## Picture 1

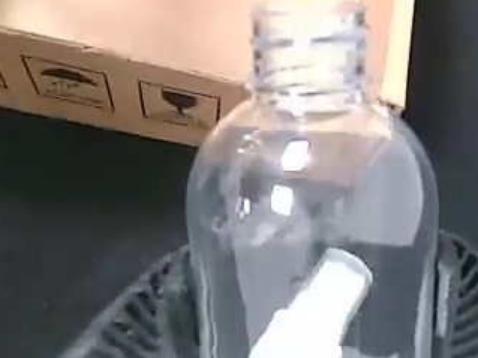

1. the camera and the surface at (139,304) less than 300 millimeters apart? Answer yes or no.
yes
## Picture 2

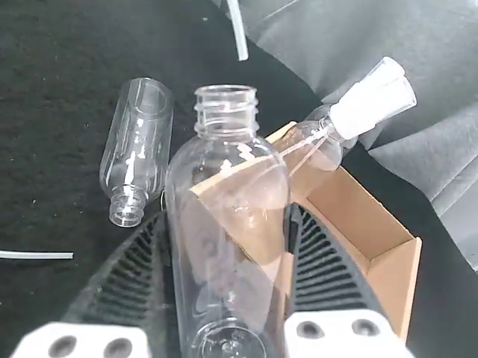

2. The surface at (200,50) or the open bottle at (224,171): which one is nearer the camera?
the open bottle at (224,171)
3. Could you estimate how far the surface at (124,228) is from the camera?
approx. 213 millimeters
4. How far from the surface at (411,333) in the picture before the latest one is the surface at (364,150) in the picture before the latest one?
approx. 31 millimeters
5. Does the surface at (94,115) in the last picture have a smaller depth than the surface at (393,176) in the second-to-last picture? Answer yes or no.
no
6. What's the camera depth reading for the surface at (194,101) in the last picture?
approx. 332 millimeters
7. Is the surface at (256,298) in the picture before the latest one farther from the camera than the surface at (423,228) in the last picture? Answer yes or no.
no
